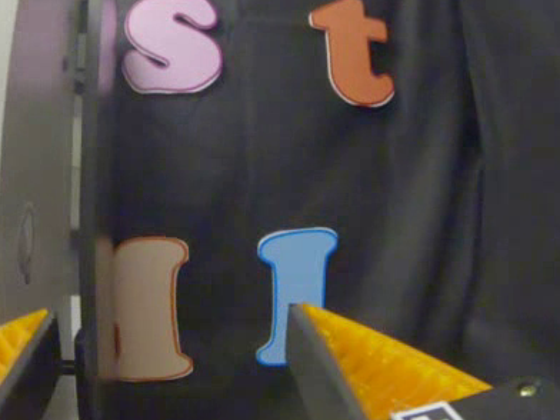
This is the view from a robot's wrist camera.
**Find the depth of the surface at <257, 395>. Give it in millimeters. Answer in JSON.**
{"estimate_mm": 827}

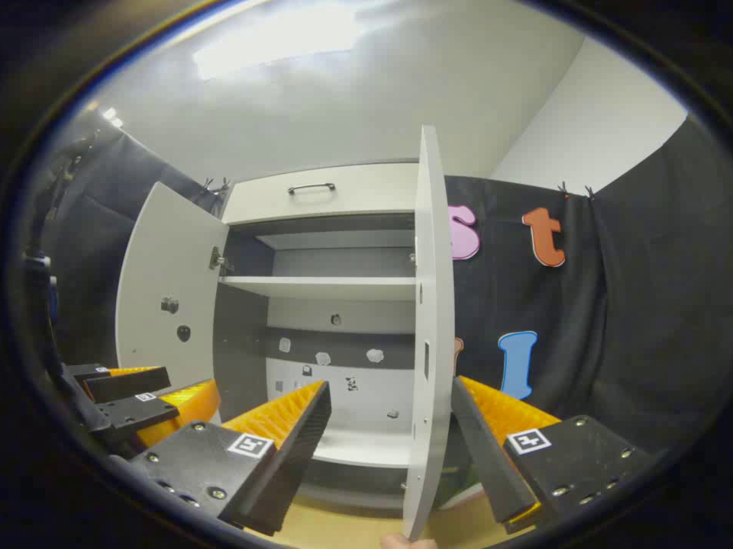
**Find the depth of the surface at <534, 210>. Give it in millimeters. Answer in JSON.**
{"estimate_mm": 764}

